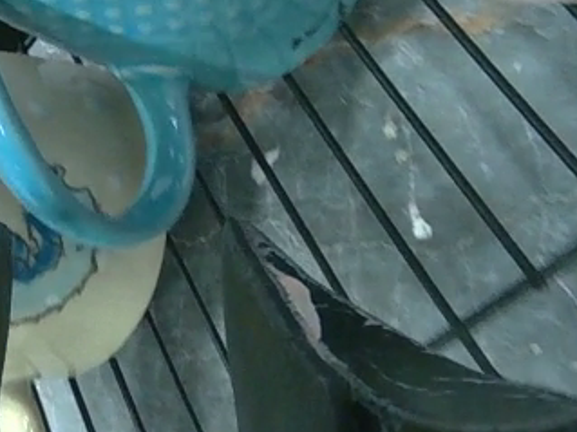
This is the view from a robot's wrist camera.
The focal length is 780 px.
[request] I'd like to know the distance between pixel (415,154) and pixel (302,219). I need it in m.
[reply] 0.035
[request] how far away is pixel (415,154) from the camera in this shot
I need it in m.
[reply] 0.195
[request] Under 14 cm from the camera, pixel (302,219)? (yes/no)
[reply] no
